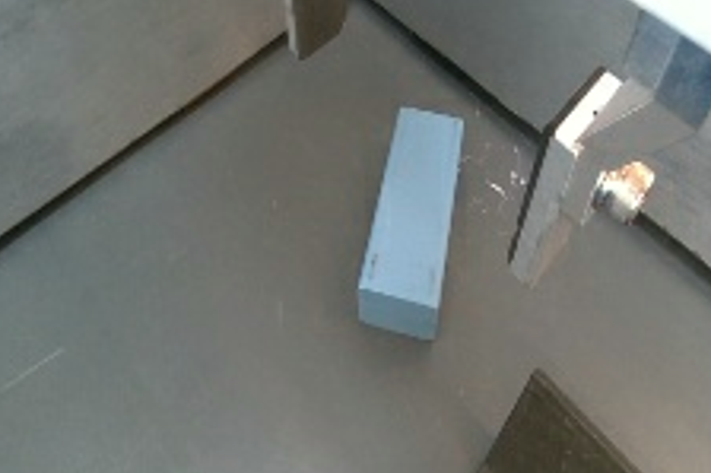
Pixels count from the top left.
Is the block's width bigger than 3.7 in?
No.
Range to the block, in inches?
10.3 in.
